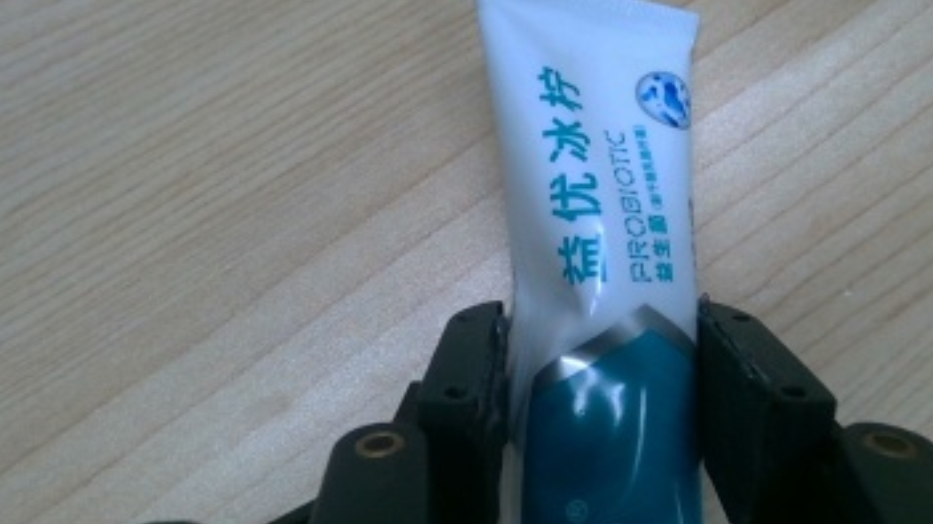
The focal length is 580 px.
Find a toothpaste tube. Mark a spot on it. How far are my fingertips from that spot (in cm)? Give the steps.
Where the fingertips would meet: at (586, 354), depth ≈ 11.4 cm
Toothpaste tube: at (586, 54), depth ≈ 8.8 cm
Ahead = object depth - fingertip depth = 8.8 - 11.4 = -2.6 cm
Right of the fingertips ≈ -0.2 cm
Down from the fingertips ≈ -4.7 cm
Distance = √(ahead² + right² + down²) = √((-2.6)² + (-0.2)² + (-4.7)²) = 5.4 cm
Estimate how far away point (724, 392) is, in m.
0.08
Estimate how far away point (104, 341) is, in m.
0.12
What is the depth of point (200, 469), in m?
0.11
